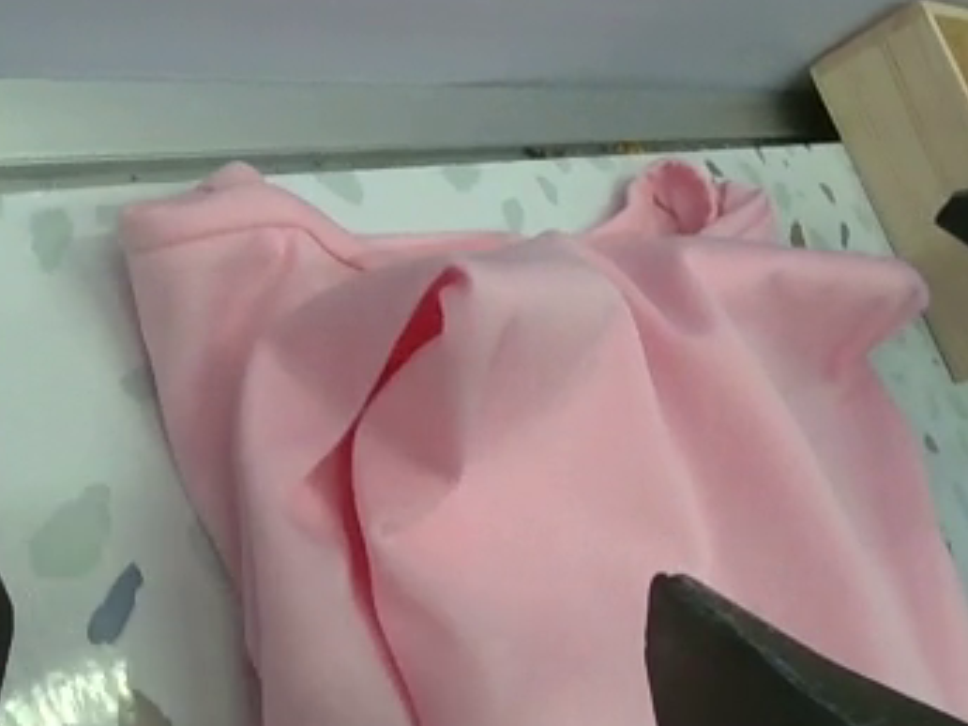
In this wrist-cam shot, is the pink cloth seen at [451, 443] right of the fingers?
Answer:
yes
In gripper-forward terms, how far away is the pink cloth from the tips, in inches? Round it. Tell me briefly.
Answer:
The pink cloth: 2 inches.
